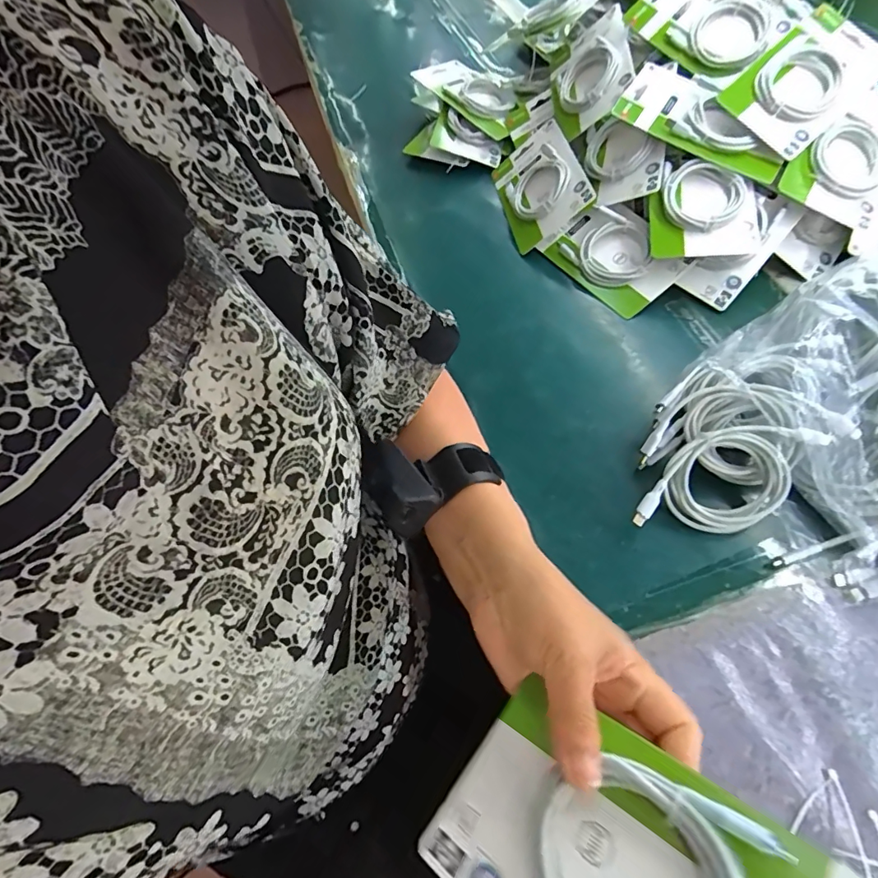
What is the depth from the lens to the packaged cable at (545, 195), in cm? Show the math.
Opposite edges: (516, 149), (563, 234)
Physical size across the view ≈ 12.1 cm
Apparent size = sqrt((563 - 516)^2 + (234 - 149)^2) = 97 px
Focal length ≈ 470 px
Depth = focal length * physical size / apparent size = 470 * 12.1 / 97 = 58.6 cm
